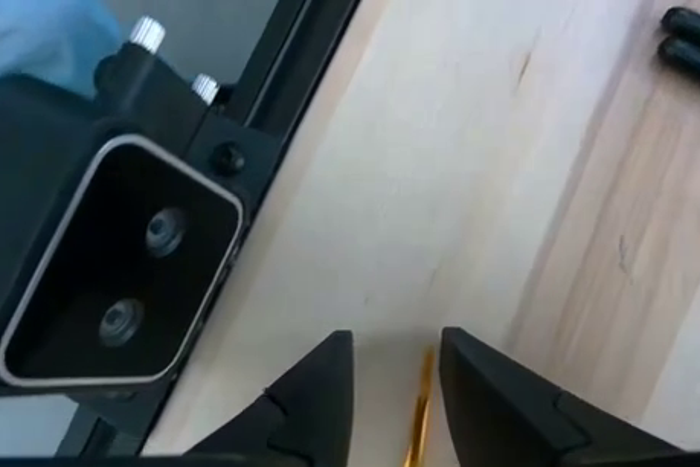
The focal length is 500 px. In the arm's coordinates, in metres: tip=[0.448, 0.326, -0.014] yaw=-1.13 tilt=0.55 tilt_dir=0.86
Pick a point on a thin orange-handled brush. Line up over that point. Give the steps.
Thin orange-handled brush: pixel (417, 443)
Where the gripper would land: (408, 357)
Gap right in the picture ≈ 0.003 m
Gap up in the picture ≈ -0.017 m
Picture right, in the arm's axes = (cos(yaw), sin(yaw)) = (cos(-1.13), sin(-1.13)) = (0.427, -0.904)
Picture up, in the arm's axes = (-sin(yaw), cos(yaw)) = (0.904, 0.427)
Move = gap right * picture right + gap up * picture up = 0.003 * (0.427, -0.904) + (-0.017) * (0.904, 0.427) = (-0.014, -0.010) m
Target = tip + move = (0.448, 0.326) + (-0.014, -0.010) = (0.434, 0.316) m
Length of the move = sqrt((-0.014)^2 + (-0.010)^2) = 0.017 m
Lined up before moving (within 0.02 m)? 0.017 < 0.02, so yes
